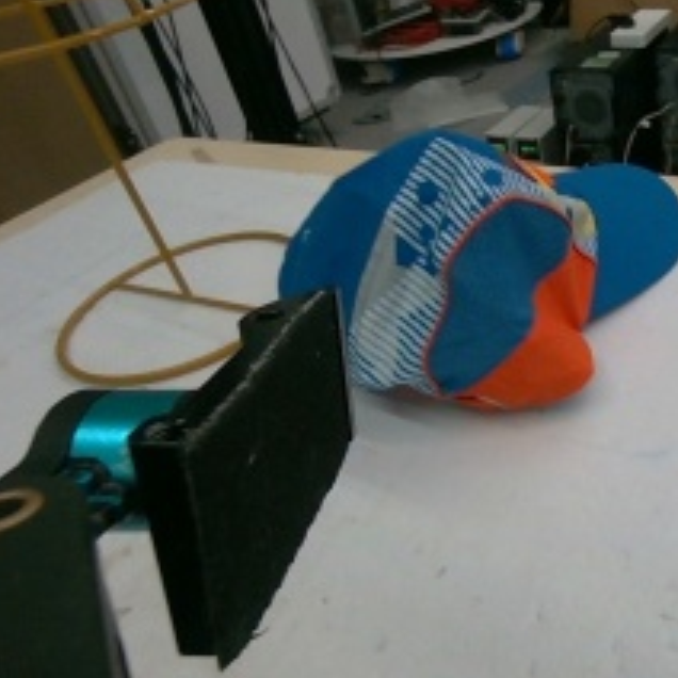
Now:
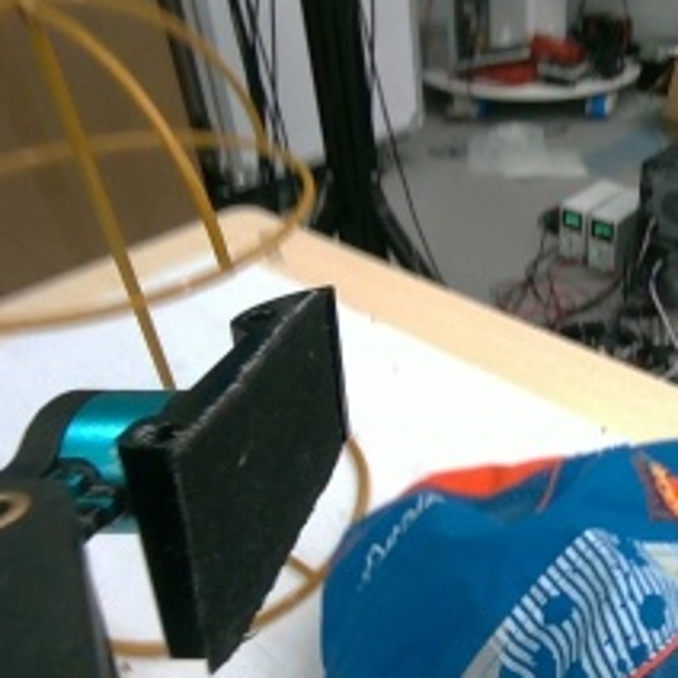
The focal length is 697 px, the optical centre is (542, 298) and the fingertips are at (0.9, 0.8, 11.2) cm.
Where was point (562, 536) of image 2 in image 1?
[420, 144]
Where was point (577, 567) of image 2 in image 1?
[434, 160]
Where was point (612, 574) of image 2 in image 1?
[459, 158]
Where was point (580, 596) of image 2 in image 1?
[440, 179]
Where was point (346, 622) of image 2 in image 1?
[297, 260]
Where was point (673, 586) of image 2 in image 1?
[509, 171]
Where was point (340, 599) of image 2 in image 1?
[294, 250]
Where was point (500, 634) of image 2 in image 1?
[390, 215]
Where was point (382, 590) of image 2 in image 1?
[314, 236]
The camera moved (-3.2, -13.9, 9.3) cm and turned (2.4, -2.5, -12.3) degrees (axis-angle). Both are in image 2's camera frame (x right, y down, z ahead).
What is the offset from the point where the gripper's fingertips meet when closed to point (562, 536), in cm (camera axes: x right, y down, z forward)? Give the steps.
Same point in image 1: (420, 144)
Lens distortion: small
Without the rotation = (420, 144) rotated by (-2.4, 2.5, 12.3) degrees = (484, 156)
Parallax in y = 156 - 536 = -380 px
Pixels from centre = 156 - 298 = -142 px
Depth = (focal length × move down - pixels from centre × move ahead) / parallax = (697 × (-13.9) - (-142) × 9.3) / (-380) = (-9688.3 - (-1320.6)) / (-380) = -8367.7 / (-380) = 22.0 cm
Right of the camera = (x - centre x) × depth / focal length = (562 - 542) × 22.0 / 697 = 0.6 cm
Down from the camera = (y - centre y) × depth / focal length = (536 - 298) × 22.0 / 697 = 7.5 cm
From the fingertips = (right, down, depth) - fingertips = (0.6, 7.5, 22.0) - (0.9, 0.8, 11.2) = (-0.3, 6.7, 10.8) cm
Between the fingers? no
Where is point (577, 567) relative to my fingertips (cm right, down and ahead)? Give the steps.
Same point in image 1: (434, 160)
Lens distortion: small
Without the rotation = (434, 160) rotated by (-2.4, 2.5, 12.3) degrees = (494, 174)
Parallax in y = 174 - 567 = -393 px
Pixels from centre = 174 - 298 = -124 px
Depth = (focal length × move down - pixels from centre × move ahead) / parallax = (697 × (-13.9) - (-124) × 9.3) / (-393) = (-9688.3 - (-1153.2)) / (-393) = -8535.1 / (-393) = 21.7 cm
Right of the camera = (x - centre x) × depth / focal length = (577 - 542) × 21.7 / 697 = 1.1 cm
Down from the camera = (y - centre y) × depth / focal length = (567 - 298) × 21.7 / 697 = 8.4 cm
From the fingertips = (right, down, depth) - fingertips = (1.1, 8.4, 21.7) - (0.9, 0.8, 11.2) = (0.2, 7.6, 10.5) cm
Between the fingers? no
